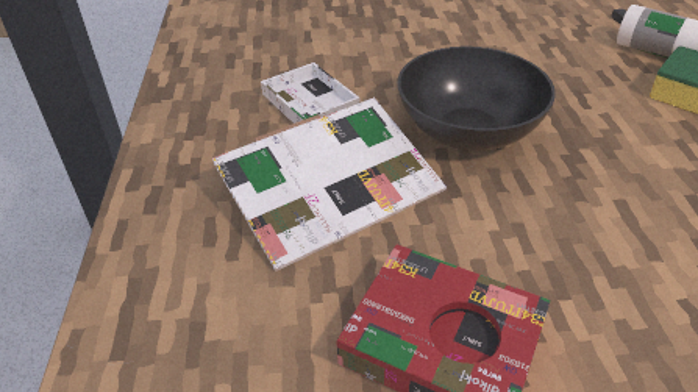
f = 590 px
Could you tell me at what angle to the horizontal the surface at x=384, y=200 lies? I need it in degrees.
15°

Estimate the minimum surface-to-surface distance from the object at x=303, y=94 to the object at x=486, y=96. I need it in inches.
1.8 inches

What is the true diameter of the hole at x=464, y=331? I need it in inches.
1.7 inches

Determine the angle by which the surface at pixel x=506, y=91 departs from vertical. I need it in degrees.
40°

